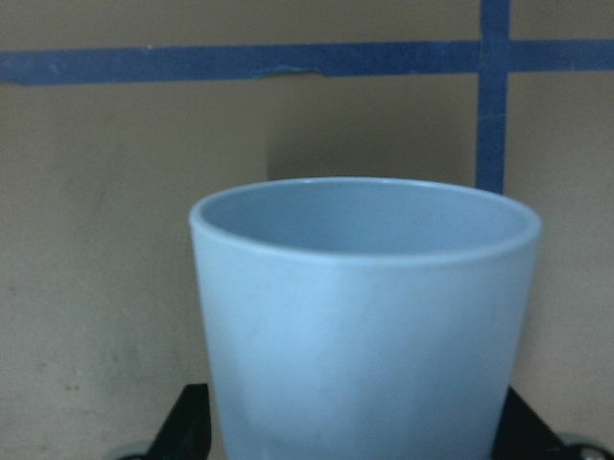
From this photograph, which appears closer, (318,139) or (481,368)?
(481,368)

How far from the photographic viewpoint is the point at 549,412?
0.551ft

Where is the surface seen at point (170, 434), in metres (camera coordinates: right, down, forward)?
(-0.036, 0.052, 0.115)

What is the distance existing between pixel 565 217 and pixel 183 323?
5.33 inches

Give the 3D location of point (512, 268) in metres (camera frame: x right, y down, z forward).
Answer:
(0.058, 0.011, 0.126)

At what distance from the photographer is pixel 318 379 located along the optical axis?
88 millimetres

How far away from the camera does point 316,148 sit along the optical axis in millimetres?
142

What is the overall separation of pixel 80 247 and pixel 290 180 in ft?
0.228

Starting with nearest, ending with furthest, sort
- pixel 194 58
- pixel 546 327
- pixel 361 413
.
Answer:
1. pixel 361 413
2. pixel 194 58
3. pixel 546 327

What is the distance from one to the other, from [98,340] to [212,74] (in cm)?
9.3

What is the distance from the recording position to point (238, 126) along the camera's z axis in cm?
13.8

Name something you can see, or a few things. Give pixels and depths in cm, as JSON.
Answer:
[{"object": "pale lavender-blue cup", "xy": [365, 316], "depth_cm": 8.5}]

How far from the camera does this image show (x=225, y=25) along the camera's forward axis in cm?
13.3

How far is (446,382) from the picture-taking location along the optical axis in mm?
97

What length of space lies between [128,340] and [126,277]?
0.022 metres

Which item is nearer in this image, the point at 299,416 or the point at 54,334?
the point at 299,416

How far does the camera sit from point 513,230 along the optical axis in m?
0.147

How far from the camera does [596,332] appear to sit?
163 mm
